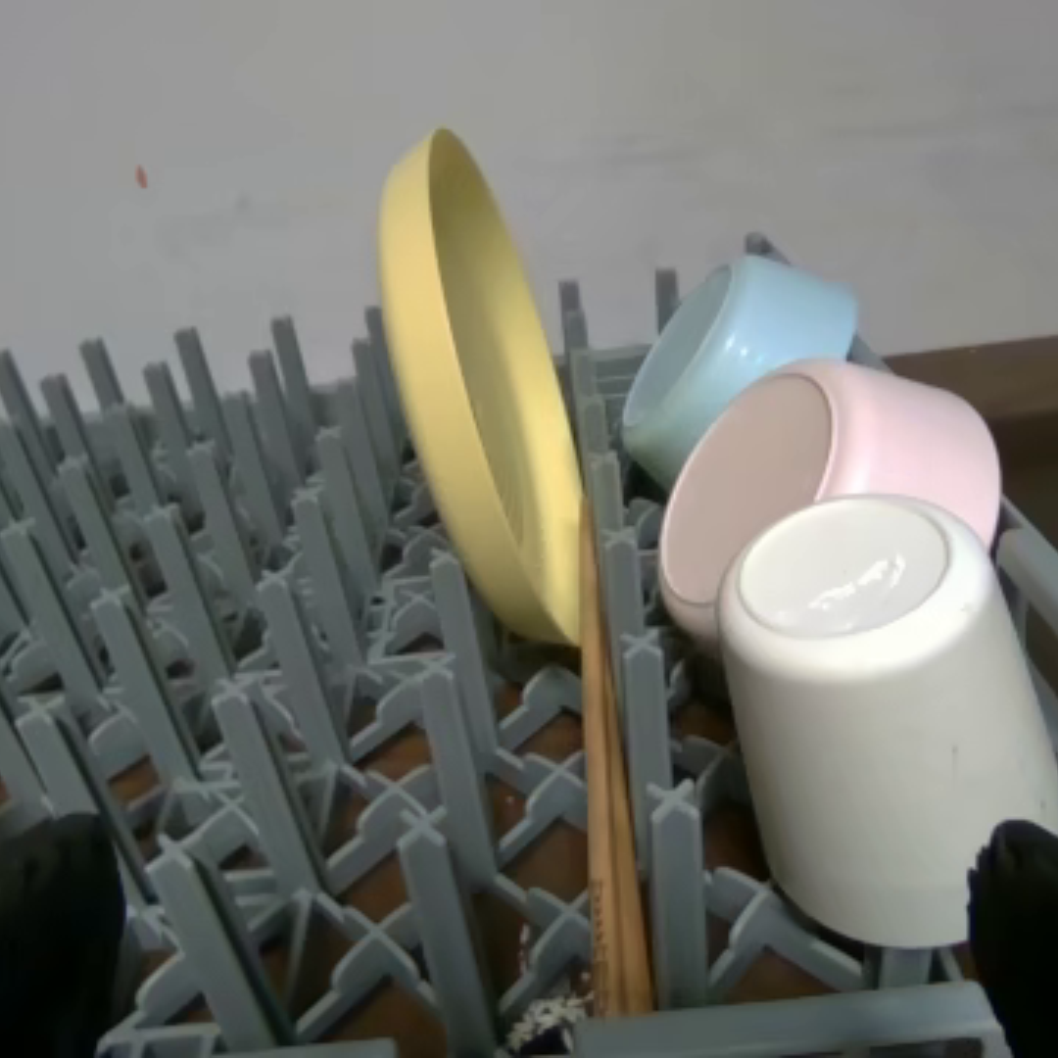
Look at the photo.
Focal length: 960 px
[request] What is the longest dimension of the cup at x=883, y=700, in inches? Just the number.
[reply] 4.1
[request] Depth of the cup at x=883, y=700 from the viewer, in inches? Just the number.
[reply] 7.3
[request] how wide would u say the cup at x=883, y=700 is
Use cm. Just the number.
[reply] 6.1
